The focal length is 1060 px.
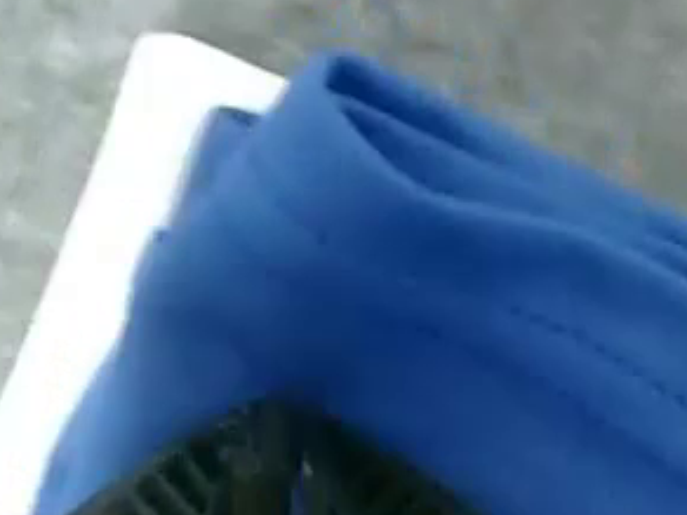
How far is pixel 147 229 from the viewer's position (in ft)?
0.498

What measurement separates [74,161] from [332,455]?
6.0 cm

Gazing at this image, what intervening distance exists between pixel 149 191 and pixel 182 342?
0.094 ft

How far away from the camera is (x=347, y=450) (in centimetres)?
12.3

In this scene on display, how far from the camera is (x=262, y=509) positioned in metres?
0.120

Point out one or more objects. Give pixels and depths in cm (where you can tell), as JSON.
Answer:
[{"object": "folded white shirt", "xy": [59, 335], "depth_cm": 15.3}, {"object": "folded blue shirt", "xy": [648, 476]}]

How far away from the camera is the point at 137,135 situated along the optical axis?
0.152 meters

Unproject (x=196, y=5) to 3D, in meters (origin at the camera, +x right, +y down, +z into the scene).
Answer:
(-0.021, -0.036, 0.153)

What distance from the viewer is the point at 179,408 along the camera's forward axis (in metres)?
0.135

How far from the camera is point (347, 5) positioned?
15.5cm

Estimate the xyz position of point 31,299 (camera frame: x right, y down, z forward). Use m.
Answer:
(-0.045, 0.006, 0.153)

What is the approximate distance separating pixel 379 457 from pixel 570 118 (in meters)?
0.064

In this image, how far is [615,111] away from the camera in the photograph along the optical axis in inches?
6.20

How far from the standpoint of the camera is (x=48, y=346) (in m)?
0.153
